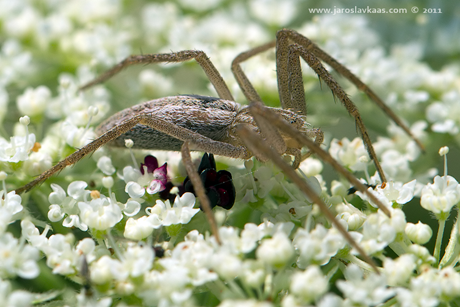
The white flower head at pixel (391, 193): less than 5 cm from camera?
Yes
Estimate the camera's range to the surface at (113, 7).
4.2 cm
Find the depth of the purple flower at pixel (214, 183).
3.1 cm
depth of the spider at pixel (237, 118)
3.4 cm
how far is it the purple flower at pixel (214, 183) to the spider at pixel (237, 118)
0.4 cm
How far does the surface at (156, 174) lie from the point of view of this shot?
3.1 cm
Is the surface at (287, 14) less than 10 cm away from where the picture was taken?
Yes
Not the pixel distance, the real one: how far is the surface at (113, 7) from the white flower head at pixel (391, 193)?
2.1 cm
